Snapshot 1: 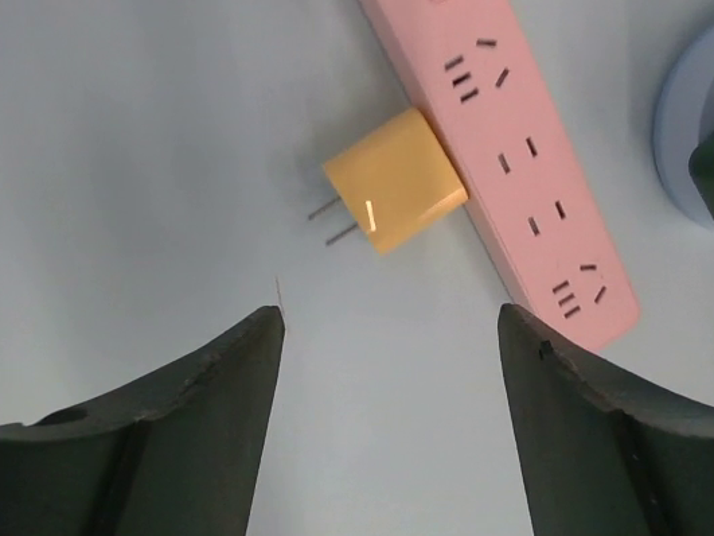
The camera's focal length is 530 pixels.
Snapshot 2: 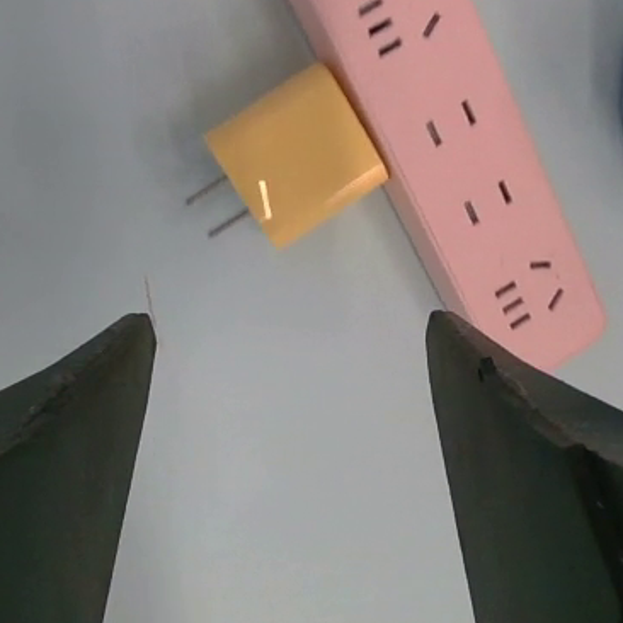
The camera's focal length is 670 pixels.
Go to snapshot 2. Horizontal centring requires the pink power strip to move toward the left.
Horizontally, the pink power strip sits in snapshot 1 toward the right.
